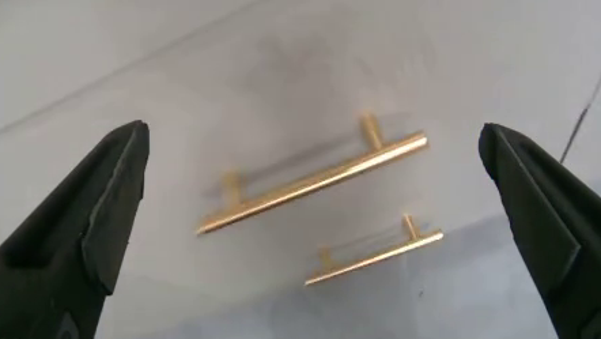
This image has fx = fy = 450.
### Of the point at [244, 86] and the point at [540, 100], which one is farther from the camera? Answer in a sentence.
Between the point at [540, 100] and the point at [244, 86], the object deeper in the scene is the point at [540, 100].

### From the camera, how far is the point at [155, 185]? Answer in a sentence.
The point at [155, 185] has a depth from the camera of 0.314 m.

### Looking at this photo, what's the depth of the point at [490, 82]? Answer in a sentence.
The estimated depth of the point at [490, 82] from the camera is 0.329 m.

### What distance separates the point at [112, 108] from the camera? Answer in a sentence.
Looking through the camera, the point at [112, 108] is about 0.236 m away.

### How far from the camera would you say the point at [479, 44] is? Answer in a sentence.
From where the picture was taken, the point at [479, 44] is about 0.289 m away.

